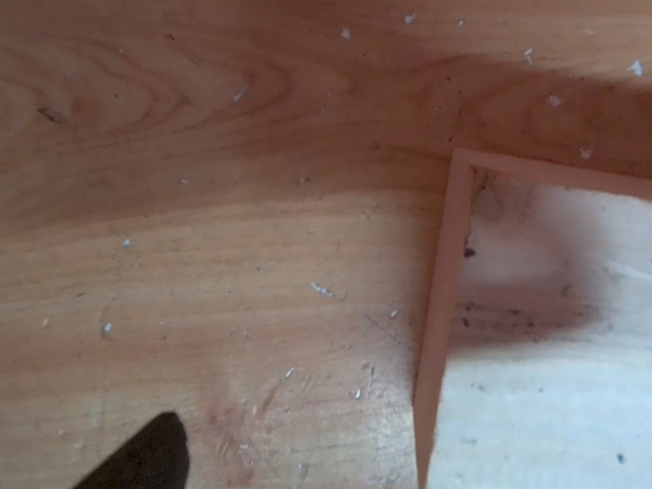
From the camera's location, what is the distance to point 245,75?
0.144 metres

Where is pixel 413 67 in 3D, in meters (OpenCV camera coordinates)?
(0.025, -0.047, 0.137)

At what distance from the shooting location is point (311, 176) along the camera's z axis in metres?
0.149

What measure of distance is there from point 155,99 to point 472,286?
0.326 ft

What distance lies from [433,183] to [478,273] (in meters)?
0.040

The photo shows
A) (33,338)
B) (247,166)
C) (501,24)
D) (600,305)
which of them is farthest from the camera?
(33,338)

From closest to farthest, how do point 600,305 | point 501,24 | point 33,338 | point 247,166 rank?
point 600,305 → point 501,24 → point 247,166 → point 33,338

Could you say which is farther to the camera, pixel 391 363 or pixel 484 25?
pixel 391 363

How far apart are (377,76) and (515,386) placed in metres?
0.085

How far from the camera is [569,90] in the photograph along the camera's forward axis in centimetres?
13.3

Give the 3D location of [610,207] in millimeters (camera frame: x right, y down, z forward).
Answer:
(65, -7, 105)

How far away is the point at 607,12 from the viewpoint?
0.126 metres

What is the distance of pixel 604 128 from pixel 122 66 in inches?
5.46

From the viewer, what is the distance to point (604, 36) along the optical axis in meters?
0.127

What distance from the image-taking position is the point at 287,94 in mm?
144

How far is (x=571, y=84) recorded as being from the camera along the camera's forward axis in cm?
13.2

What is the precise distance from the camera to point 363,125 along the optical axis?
144 mm

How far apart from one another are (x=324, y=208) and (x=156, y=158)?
0.158 feet

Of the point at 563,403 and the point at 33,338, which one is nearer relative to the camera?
the point at 563,403

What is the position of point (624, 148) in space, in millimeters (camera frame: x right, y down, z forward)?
(90, -26, 135)

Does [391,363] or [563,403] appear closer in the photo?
[563,403]

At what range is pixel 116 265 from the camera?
6.42 inches
